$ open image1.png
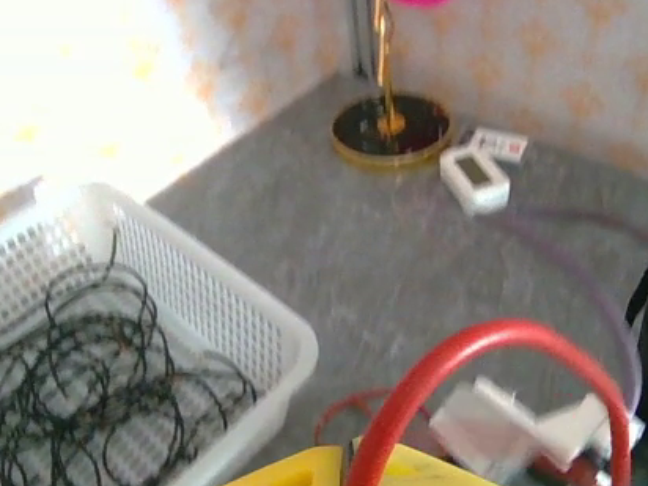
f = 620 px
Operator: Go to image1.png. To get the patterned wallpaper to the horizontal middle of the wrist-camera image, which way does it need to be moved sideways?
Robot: right
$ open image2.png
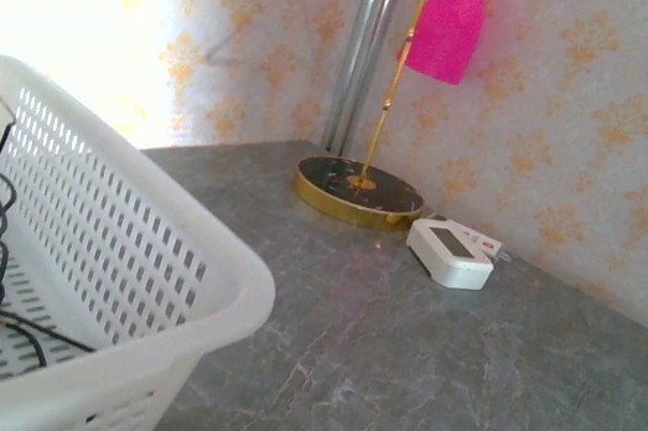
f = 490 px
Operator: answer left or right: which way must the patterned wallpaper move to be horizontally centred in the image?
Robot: left
